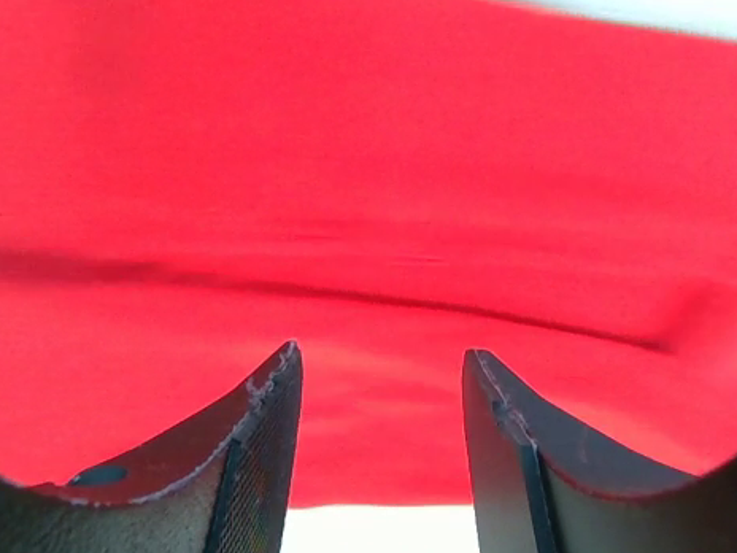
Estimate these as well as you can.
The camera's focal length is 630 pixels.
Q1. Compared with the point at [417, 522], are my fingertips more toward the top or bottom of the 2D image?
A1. The fingertips are closer to the top edge than the point at [417, 522].

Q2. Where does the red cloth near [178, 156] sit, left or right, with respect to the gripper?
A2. Should be left.

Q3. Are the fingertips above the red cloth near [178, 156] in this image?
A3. No.

